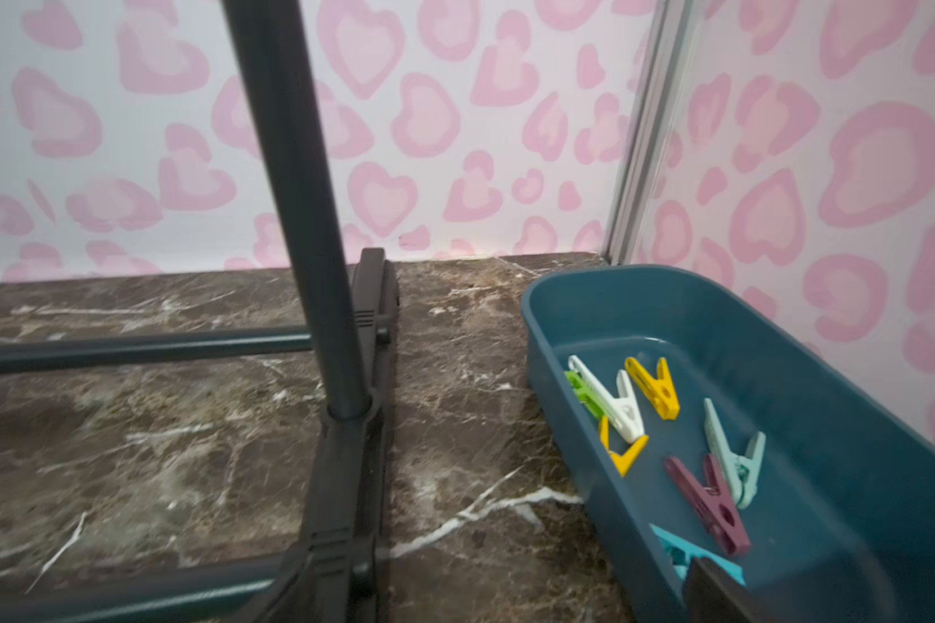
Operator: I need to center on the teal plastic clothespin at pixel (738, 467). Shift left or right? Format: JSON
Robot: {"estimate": "right"}
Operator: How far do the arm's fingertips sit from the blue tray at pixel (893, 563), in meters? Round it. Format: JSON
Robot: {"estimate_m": 0.22}
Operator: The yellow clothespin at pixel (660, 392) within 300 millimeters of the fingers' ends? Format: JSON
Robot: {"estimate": true}
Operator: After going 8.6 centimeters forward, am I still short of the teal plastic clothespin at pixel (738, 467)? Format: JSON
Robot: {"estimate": true}
